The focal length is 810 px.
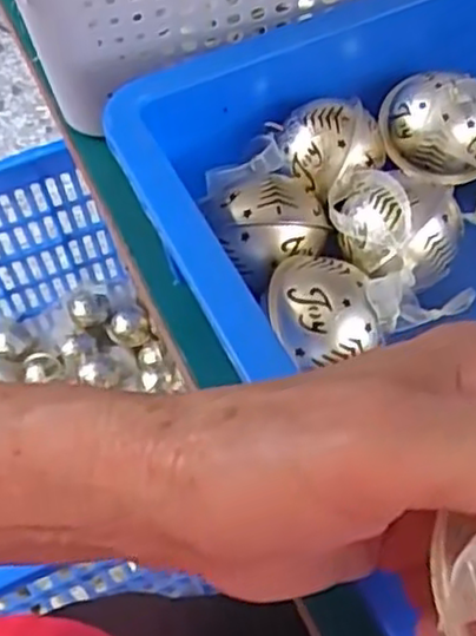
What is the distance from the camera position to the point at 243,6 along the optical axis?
0.379 m

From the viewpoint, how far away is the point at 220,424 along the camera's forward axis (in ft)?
0.584

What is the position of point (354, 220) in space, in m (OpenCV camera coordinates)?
(0.049, -0.042, 0.341)

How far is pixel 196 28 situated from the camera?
38.7 cm

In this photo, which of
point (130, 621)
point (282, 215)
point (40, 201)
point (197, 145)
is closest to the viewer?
point (282, 215)

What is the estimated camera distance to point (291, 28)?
14.58 inches

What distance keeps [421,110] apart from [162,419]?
242mm

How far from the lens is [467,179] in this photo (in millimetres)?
383

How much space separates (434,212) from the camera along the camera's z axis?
0.330m

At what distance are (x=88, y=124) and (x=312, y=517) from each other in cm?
33.1

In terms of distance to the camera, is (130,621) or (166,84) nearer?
(166,84)

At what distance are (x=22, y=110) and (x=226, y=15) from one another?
1.264m

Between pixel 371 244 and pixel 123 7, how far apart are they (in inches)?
6.33

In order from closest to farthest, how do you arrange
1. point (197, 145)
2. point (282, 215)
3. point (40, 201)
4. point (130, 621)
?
point (282, 215), point (197, 145), point (130, 621), point (40, 201)

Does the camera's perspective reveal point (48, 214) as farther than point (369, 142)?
Yes

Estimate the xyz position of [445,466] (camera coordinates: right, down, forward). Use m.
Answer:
(0.036, 0.025, 0.145)

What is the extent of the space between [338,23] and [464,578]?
0.278 meters

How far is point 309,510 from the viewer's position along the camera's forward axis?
0.159m

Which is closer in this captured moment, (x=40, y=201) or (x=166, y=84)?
(x=166, y=84)

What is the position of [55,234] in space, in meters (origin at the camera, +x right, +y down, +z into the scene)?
(-0.228, -0.106, 1.017)

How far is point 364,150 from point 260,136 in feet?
0.162

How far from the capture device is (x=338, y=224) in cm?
34.5

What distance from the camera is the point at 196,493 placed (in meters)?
0.176
